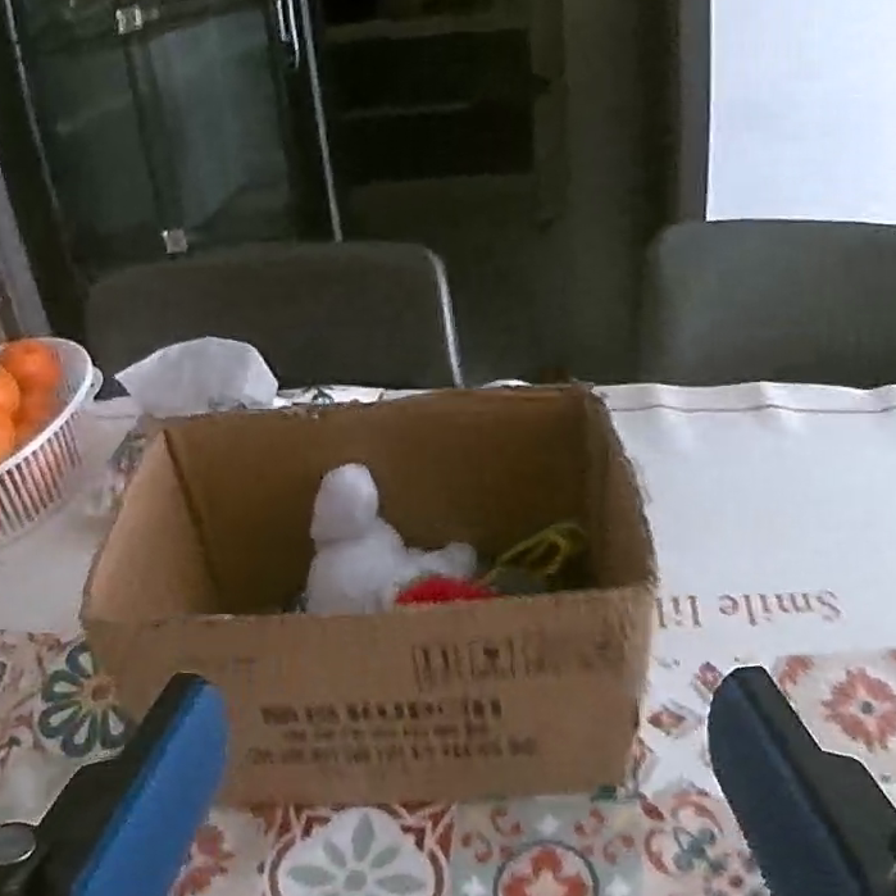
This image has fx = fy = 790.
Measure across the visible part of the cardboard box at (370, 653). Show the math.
Real size ≈ 20.3 cm
Edge pixels: (360, 404), (377, 801)
Size in pixels = √((377 − 360)² + (801 − 404)²) = 397 px
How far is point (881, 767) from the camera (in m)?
0.365
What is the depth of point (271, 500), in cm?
43.5
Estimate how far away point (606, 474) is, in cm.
38.1
